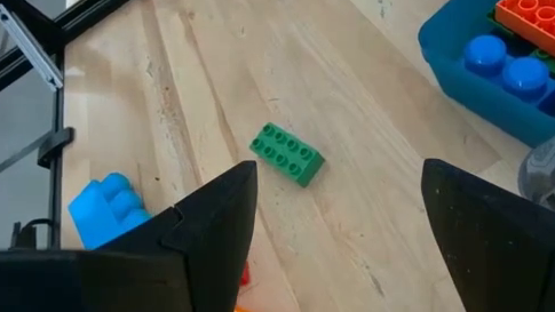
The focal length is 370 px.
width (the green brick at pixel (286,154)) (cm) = 3
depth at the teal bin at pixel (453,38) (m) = 0.30
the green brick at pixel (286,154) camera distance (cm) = 32
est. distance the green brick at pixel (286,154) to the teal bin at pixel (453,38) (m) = 0.17
